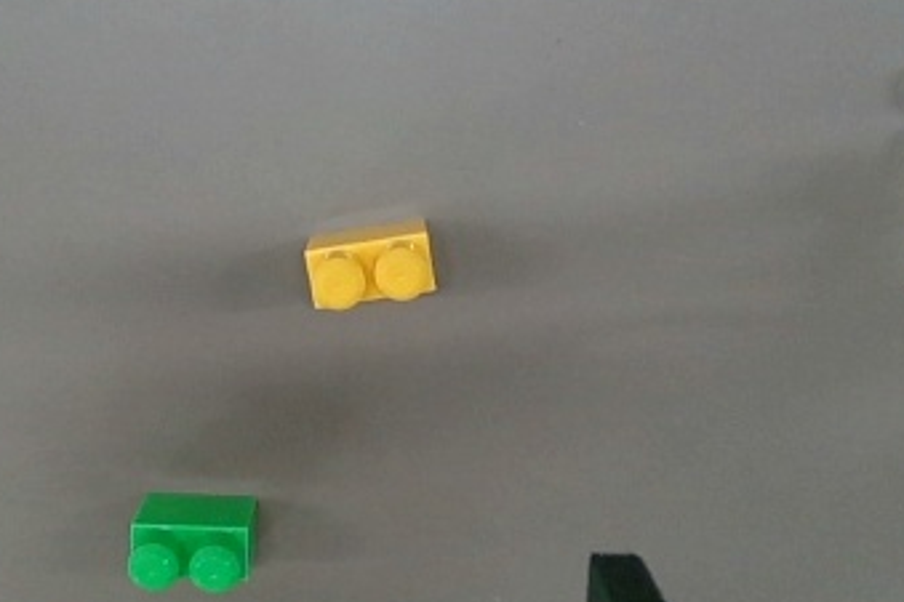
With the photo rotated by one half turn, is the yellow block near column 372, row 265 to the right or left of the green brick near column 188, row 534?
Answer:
Left.
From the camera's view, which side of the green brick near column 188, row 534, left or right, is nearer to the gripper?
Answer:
Right.
